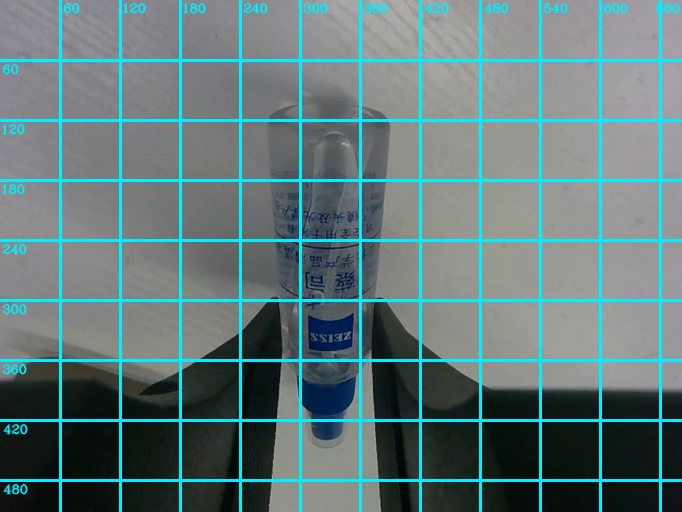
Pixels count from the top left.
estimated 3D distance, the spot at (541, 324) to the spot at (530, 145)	3.7 in
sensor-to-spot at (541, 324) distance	7.8 in
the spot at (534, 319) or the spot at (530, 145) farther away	The spot at (534, 319)
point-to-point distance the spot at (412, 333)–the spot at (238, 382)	4.7 in
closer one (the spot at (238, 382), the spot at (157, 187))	The spot at (238, 382)
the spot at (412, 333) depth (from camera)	7.4 in
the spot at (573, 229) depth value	6.7 in
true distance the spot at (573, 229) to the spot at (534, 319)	1.9 in
